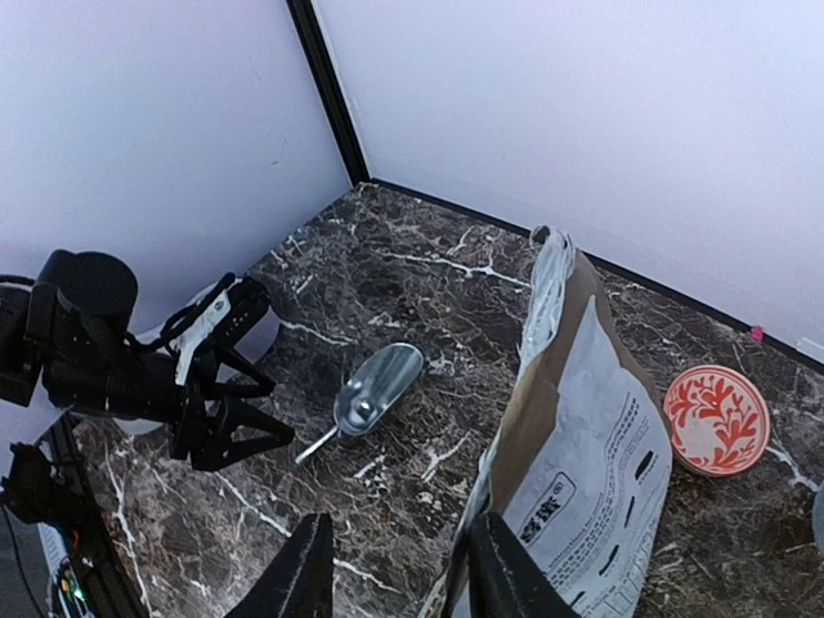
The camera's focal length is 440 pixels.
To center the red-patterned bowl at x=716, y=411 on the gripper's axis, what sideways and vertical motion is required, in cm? Right 32.1 centimetres / down 16.2 centimetres
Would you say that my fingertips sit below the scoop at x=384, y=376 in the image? Yes
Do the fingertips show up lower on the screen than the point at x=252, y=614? No
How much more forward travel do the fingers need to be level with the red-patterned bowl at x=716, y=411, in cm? 22.2 centimetres
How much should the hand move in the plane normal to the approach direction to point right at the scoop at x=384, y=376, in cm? Left 1.8 centimetres / down 17.6 centimetres
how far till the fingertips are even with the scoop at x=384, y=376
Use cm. 32.6 centimetres
